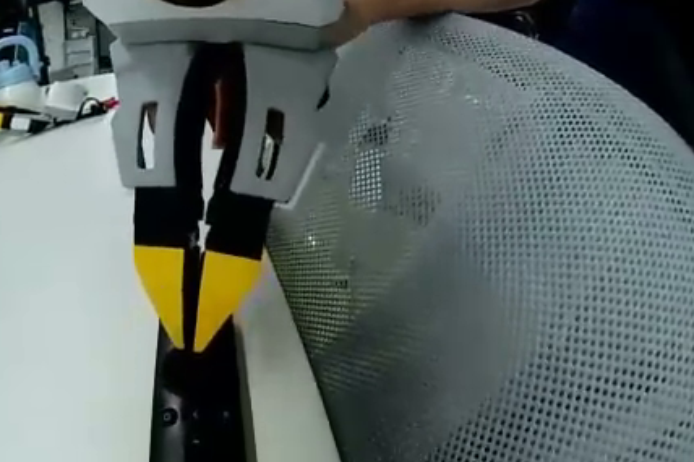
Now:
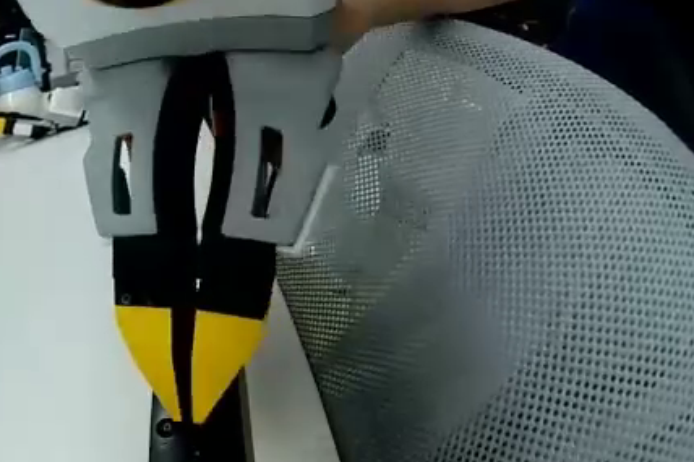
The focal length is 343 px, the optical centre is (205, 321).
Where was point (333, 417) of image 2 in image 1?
[333, 415]
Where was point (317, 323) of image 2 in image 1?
[317, 319]
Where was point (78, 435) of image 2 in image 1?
[76, 433]
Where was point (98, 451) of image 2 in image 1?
[95, 450]
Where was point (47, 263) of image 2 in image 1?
[45, 258]
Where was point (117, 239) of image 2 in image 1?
moved
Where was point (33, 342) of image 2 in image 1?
[30, 339]
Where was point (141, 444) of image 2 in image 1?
[140, 443]
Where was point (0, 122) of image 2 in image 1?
out of view
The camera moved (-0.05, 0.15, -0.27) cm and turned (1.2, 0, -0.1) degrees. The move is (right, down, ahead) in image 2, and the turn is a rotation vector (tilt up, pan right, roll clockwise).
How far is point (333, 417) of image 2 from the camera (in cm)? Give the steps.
Match in image 1: (333, 415)
Lens distortion: too large to triangulate
Estimated depth: about 15.6 cm
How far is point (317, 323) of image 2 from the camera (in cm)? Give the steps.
Match in image 1: (317, 319)
Lens distortion: small
Without the rotation = (317, 319) rotated by (-1.2, 0, 0.1) degrees = (317, 326)
Shift in y = 326 - 323 = 3 px, too small to triangulate
Estimated depth: about 18.9 cm
